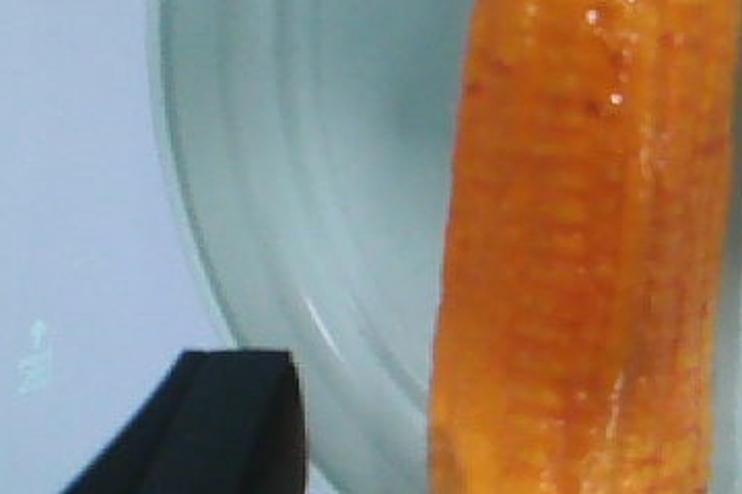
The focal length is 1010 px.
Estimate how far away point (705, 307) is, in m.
0.147
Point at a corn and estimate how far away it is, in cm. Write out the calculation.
Location: (590, 200)
Opposite edges: (456, 151), (729, 171)
Apparent span = sqrt((729 - 456)^2 + (171 - 151)^2) = 274 px
True span: about 3.9 cm
Distance from the camera = focal length * true span / apparent span = 1010 * 3.9 / 274 = 14.4 cm
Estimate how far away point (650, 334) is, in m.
0.137
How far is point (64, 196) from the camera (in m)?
0.241
